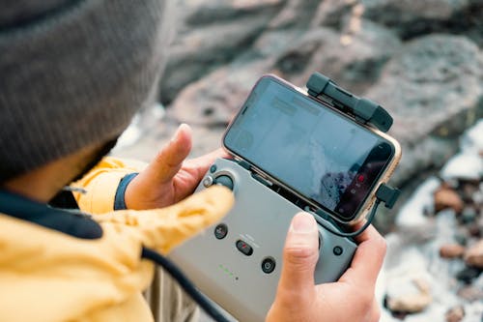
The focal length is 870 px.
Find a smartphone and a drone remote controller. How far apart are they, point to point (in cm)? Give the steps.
Smartphone: pixel (310, 149), depth ~ 75.7 cm
Drone remote controller: pixel (251, 246), depth ~ 71.3 cm
Offset in the image plane ~ 9.5 cm
Depth offset = 75.7 - 71.3 = 4.4 cm
Straight-line distance = sqrt(offset in the image plane**2 + depth offset**2) = sqrt(9.5**2 + 4.4**2) = 10.5 cm
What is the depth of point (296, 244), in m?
0.620
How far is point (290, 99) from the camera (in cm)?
76.7
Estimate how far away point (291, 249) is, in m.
0.615
